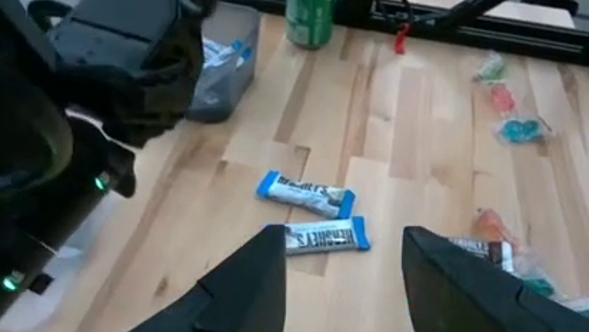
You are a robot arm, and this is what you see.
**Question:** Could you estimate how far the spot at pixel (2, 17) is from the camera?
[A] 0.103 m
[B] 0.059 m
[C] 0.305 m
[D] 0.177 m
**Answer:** [D]

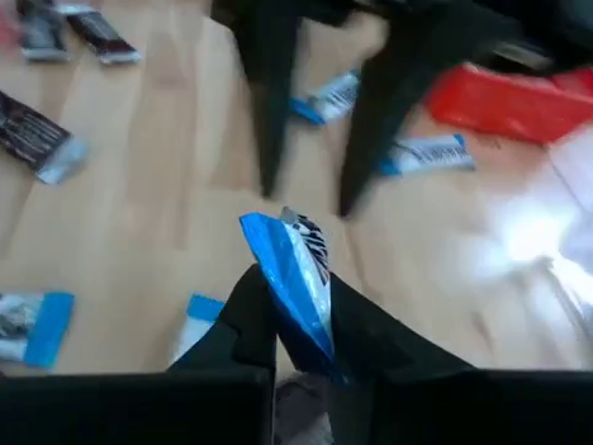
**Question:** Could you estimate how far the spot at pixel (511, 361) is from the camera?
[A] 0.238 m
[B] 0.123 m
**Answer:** [A]

